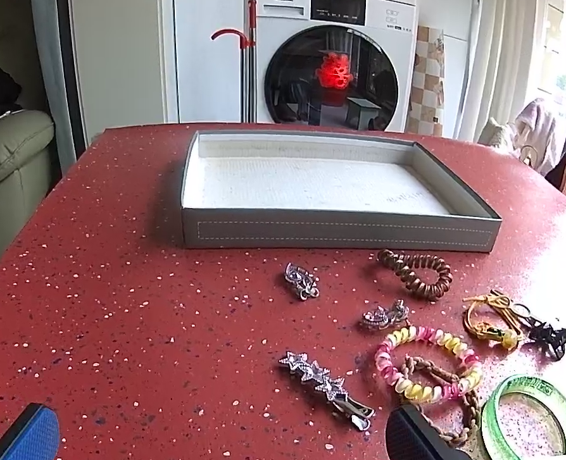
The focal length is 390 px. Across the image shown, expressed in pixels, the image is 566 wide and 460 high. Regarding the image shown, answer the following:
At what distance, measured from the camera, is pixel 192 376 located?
0.20 metres

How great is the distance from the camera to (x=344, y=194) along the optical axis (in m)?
0.40

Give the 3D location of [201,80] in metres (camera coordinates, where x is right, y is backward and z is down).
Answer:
(-0.275, -1.325, -0.551)

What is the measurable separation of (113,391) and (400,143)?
0.45 m

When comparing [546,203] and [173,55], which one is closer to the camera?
[546,203]

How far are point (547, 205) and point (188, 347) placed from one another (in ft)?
1.76

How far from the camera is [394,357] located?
8.82 inches

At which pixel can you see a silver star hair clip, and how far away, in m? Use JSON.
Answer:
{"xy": [323, 384], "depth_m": 0.193}

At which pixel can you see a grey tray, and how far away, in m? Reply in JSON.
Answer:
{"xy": [342, 232], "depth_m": 0.313}

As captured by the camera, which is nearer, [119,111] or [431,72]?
[119,111]

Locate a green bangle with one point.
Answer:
(534, 424)

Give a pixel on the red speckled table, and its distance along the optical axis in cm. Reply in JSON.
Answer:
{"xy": [152, 341], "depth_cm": 21.8}

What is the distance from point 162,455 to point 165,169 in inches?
13.98

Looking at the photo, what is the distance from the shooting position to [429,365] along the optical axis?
214 millimetres

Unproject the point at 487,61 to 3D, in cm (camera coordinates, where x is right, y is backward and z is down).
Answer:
(74.6, -117.9, -62.7)

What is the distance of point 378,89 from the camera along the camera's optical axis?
4.504 feet

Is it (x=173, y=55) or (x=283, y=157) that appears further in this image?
(x=173, y=55)

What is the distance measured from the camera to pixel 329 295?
27.1 centimetres

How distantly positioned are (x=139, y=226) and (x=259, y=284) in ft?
0.43

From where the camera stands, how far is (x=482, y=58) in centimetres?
119.5

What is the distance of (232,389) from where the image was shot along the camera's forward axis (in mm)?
195
